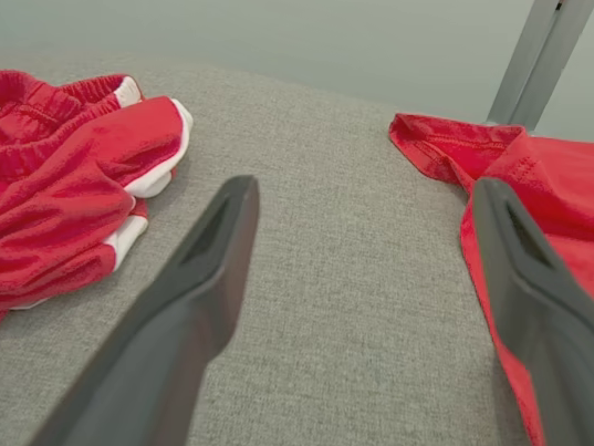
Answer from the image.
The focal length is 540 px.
Q1. Checking: how far is the spot at pixel x=264, y=290 from my camera right now? Answer in centimeters. A rough figure will do. Leave out the unit.
A1. 25

Q2. distance from camera to the spot at pixel x=424, y=102? Answer in centimeters. A rough figure will do. Leave out the unit.
A2. 75

Q3. what depth is the spot at pixel x=357, y=185 at
Answer in centimeters. A rough figure will do. Leave out the unit.
A3. 33

Q4. I want to know how far the spot at pixel x=375, y=195 is from the camera. Answer in centimeters. A rough figure will do. Leave out the unit.
A4. 32

Q5. Say how far the spot at pixel x=424, y=102 is from the spot at pixel x=264, y=290. Answer in centimeters. A rough figure will do. Leave out the unit.
A5. 57

Q6. Looking at this photo, what's the depth of the spot at pixel x=466, y=426? Answer in centimeters. A rough figure will do. Leave out the unit.
A6. 22

